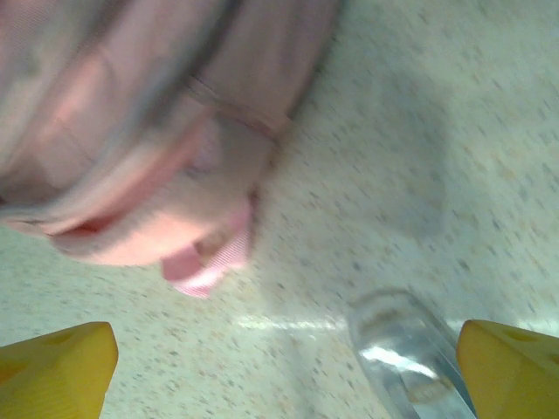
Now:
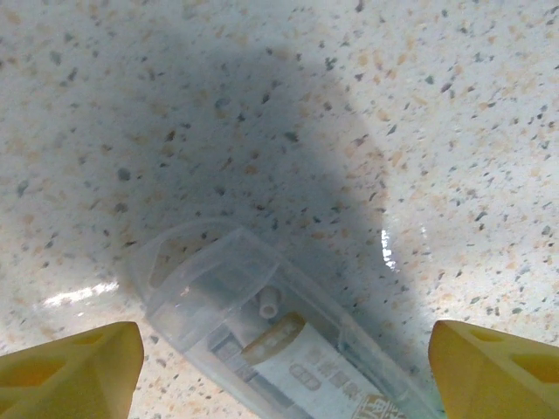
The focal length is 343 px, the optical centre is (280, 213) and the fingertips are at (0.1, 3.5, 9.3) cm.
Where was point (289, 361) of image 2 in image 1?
[438, 410]
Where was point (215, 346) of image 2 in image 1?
[387, 383]
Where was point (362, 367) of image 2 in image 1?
out of view
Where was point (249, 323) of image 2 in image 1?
[414, 376]
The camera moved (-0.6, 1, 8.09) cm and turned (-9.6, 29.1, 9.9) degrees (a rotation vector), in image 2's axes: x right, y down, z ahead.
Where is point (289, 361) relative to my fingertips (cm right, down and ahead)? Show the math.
In image 1: (438, 410)
Lens distortion: small
With the camera's turn undone = (438, 410) rotated by (9.6, -29.1, -9.9) degrees = (272, 313)
Parallax in y = 313 - 361 = -48 px
Pixels from centre = 313 - 213 = 100 px
Depth = (focal length × move down - pixels from centre × move ahead) / parallax = (343 × 1 - 100 × 8.09) / (-48) = (343 - 809) / (-48) = -466 / (-48) = 9.7 cm
Right of the camera = (x - centre x) × depth / focal length = (289 - 280) × 9.7 / 343 = 0.3 cm
Down from the camera = (y - centre y) × depth / focal length = (361 - 213) × 9.7 / 343 = 4.2 cm
Offset = (right, down, depth) - fingertips = (0.3, 4.2, 9.7) - (0.1, 3.5, 9.3) = (0.2, 0.7, 0.4) cm
Between the fingers? yes
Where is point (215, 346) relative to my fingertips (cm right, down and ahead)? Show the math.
In image 1: (387, 383)
Lens distortion: small
With the camera's turn undone = (387, 383) rotated by (9.6, -29.1, -9.9) degrees = (228, 306)
Parallax in y = 306 - 346 = -40 px
Pixels from centre = 306 - 213 = 93 px
Depth = (focal length × move down - pixels from centre × move ahead) / parallax = (343 × 1 - 93 × 8.09) / (-40) = (343 - 752.37) / (-40) = -409.37 / (-40) = 10.2 cm
Right of the camera = (x - centre x) × depth / focal length = (215 - 280) × 10.2 / 343 = -1.9 cm
Down from the camera = (y - centre y) × depth / focal length = (346 - 213) × 10.2 / 343 = 4.0 cm
Offset = (right, down, depth) - fingertips = (-1.9, 4.0, 10.2) - (0.1, 3.5, 9.3) = (-2.0, 0.5, 0.9) cm
Between the fingers? maybe
